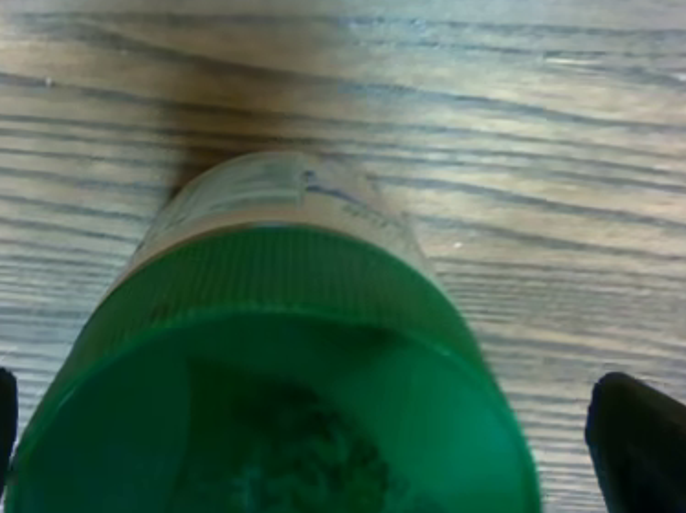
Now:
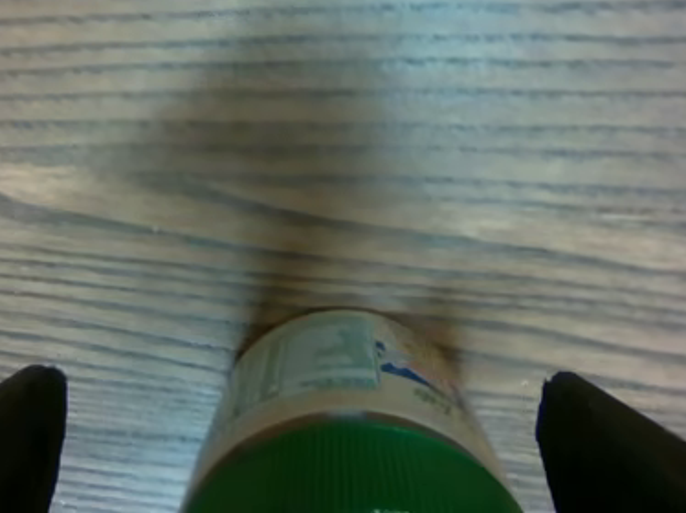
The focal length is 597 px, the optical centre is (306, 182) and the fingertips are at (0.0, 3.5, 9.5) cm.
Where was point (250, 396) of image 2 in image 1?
[156, 232]
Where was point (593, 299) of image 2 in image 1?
[535, 153]
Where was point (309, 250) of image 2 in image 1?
[227, 102]
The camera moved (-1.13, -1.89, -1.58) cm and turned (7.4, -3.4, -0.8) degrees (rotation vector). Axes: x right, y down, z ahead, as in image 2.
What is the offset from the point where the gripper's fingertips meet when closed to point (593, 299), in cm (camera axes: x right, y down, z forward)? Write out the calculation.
Same point in image 1: (535, 153)
Lens distortion: small
Corrected for the turn = (535, 153) rotated by (-7.4, 3.4, 0.8) degrees = (577, 234)
Parallax in y = 234 − 299 = -65 px
Pixels from centre = 234 − 182 = 52 px
Depth = (focal length × move down − pixels from centre × move ahead) / parallax = (597 × (-1.89) − 52 × (-1.58)) / (-65) = (-1128.33 − (-82.16)) / (-65) = -1046.17 / (-65) = 16.1 cm
Right of the camera = (x − centre x) × depth / focal length = (593 − 306) × 16.1 / 597 = 7.7 cm
Down from the camera = (y − centre y) × depth / focal length = (299 − 182) × 16.1 / 597 = 3.2 cm
Offset = (right, down, depth) − fingertips = (7.7, 3.2, 16.1) − (0.0, 3.5, 9.5) = (7.7, -0.3, 6.6) cm
Between the fingers? no
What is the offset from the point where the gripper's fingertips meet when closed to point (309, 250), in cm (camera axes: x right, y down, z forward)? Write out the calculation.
Same point in image 1: (227, 102)
Lens distortion: small
Corrected for the turn = (227, 102) rotated by (-7.4, 3.4, 0.8) degrees = (264, 179)
Parallax in y = 179 − 250 = -71 px
Pixels from centre = 179 − 182 = -3 px
Depth = (focal length × move down − pixels from centre × move ahead) / parallax = (597 × (-1.89) − (-3) × (-1.58)) / (-71) = (-1128.33 − 4.74) / (-71) = -1133.07 / (-71) = 16.0 cm
Right of the camera = (x − centre x) × depth / focal length = (309 − 306) × 16.0 / 597 = 0.1 cm
Down from the camera = (y − centre y) × depth / focal length = (250 − 182) × 16.0 / 597 = 1.8 cm
Offset = (right, down, depth) − fingertips = (0.1, 1.8, 16.0) − (0.0, 3.5, 9.5) = (0.1, -1.7, 6.5) cm
Between the fingers? no
